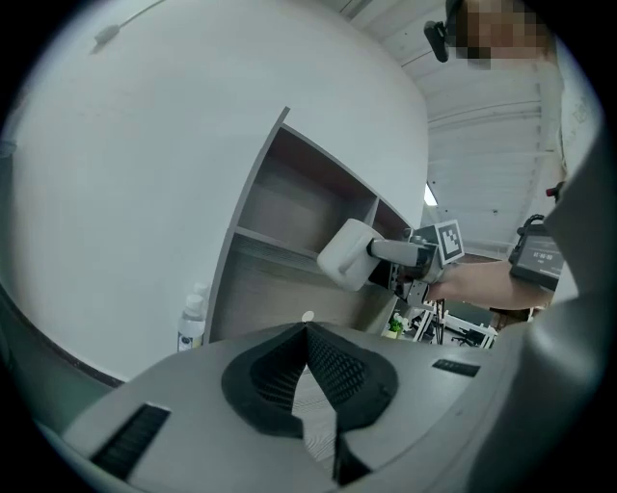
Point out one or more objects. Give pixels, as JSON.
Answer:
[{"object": "small clear bottle", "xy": [194, 322]}]

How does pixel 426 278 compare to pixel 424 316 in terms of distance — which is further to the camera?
pixel 424 316

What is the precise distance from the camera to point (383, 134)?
565 millimetres

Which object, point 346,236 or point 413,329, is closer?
point 346,236

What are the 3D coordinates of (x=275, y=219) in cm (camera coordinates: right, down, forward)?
(-9.6, -7.5, 39.2)

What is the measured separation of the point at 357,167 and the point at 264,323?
2.118 ft

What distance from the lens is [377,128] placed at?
1.782 ft

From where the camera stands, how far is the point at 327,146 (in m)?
0.436

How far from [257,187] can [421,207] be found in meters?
1.025

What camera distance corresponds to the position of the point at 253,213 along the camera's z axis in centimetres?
36.1

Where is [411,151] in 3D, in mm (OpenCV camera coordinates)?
(641, -599, 712)

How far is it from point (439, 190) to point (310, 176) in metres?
3.335

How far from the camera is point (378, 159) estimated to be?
0.560 metres

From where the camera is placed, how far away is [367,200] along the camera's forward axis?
1.337 feet

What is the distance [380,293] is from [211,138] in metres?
0.814

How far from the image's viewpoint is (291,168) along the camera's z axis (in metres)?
0.387

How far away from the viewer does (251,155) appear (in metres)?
0.330

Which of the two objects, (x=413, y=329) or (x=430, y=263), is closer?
(x=430, y=263)
